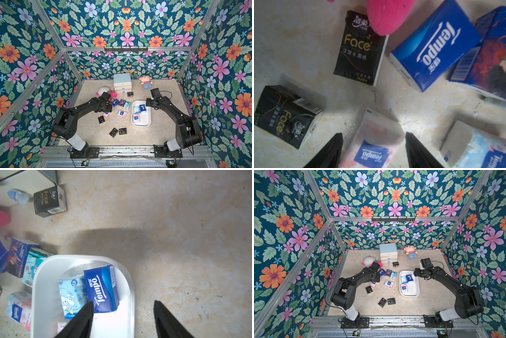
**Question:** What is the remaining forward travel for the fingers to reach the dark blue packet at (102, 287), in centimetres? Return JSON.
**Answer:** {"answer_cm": 5.4}

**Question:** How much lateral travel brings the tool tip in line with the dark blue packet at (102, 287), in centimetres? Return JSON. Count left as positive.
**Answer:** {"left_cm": 2.9}

